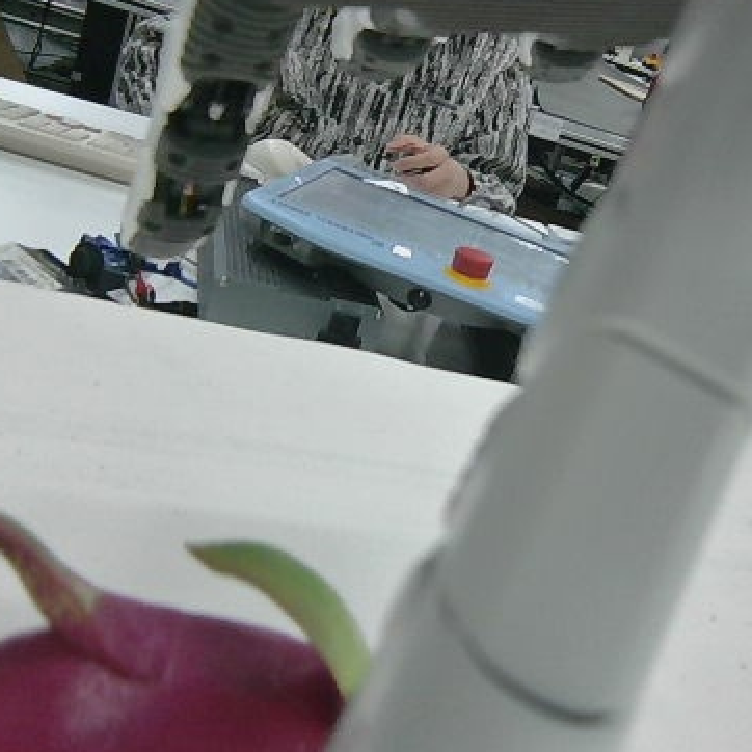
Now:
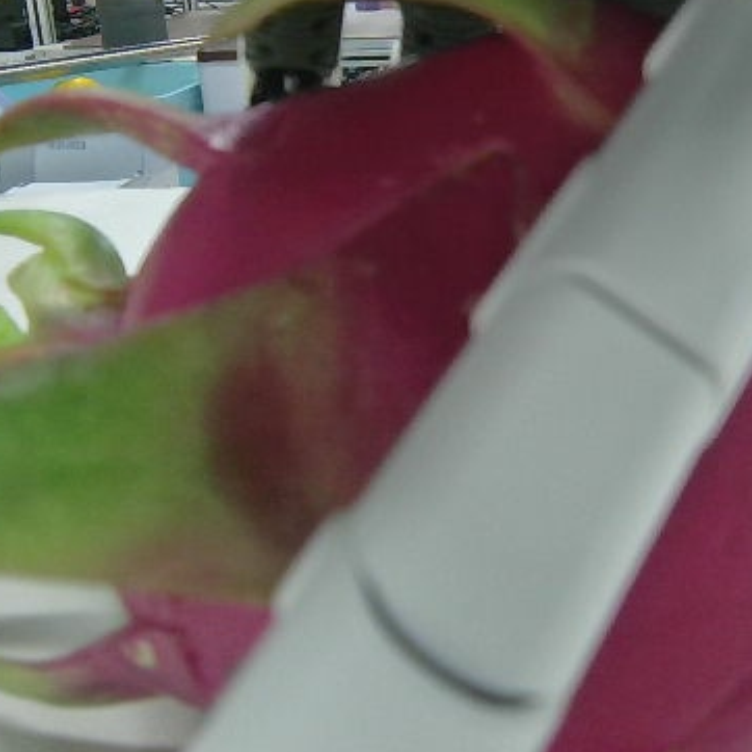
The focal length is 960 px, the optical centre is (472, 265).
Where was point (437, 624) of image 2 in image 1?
out of view
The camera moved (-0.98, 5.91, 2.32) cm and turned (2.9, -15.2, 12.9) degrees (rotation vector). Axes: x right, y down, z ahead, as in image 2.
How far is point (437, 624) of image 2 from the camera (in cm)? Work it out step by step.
Match in image 1: out of view, so can't triangulate
Estimated depth ≈ 6.4 cm
